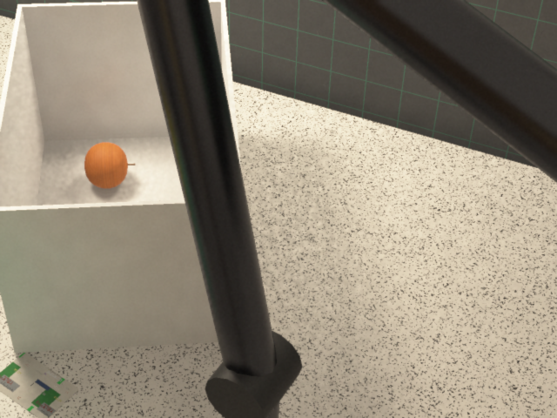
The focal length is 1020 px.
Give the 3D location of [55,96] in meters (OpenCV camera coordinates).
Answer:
(-0.301, -0.152, 1.376)

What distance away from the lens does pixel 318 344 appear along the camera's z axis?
1177 mm

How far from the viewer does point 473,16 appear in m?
0.544

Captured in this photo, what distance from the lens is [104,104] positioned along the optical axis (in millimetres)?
1392

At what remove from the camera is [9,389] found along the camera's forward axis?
111.8 cm

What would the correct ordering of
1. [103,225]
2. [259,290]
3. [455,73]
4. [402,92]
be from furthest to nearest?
[402,92], [103,225], [259,290], [455,73]

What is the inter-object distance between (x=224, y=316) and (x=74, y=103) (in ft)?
2.113

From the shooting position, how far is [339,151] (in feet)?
4.698

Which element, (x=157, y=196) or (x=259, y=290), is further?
(x=157, y=196)

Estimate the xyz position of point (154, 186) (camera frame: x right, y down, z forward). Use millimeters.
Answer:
(-166, -30, 1363)

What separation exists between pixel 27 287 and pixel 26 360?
4.24 inches

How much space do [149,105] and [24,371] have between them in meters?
0.430

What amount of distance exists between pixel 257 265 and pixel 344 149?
638 millimetres

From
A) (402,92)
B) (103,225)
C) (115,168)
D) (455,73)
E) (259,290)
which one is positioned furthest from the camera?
(402,92)

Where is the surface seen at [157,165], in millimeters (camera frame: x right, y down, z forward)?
(-166, -60, 1395)

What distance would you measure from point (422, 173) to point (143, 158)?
0.385 metres

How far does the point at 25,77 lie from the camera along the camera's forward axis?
4.214 feet

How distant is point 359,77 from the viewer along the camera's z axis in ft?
4.855

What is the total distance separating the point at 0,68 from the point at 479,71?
1.157 m

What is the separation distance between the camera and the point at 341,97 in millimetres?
1517

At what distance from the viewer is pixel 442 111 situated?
1.458 meters
